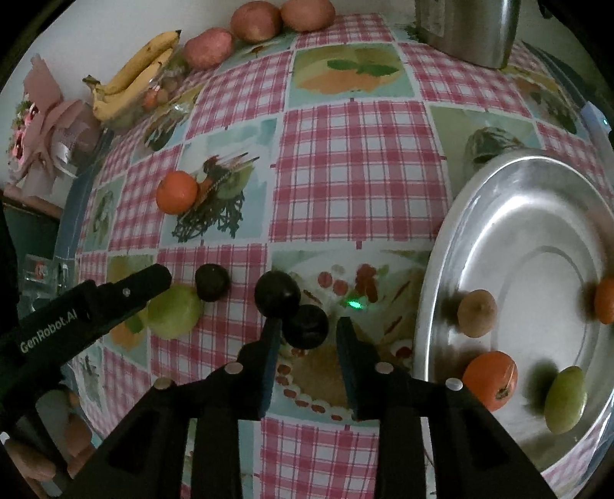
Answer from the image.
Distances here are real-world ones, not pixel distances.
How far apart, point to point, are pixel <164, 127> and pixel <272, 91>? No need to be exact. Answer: 167 mm
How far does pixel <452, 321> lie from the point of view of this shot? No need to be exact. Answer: 114 mm
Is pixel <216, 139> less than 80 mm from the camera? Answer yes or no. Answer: no
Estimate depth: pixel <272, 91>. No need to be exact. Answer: 188 mm
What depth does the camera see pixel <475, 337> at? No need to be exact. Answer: 101 mm
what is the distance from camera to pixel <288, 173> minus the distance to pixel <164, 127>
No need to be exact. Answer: -71 mm
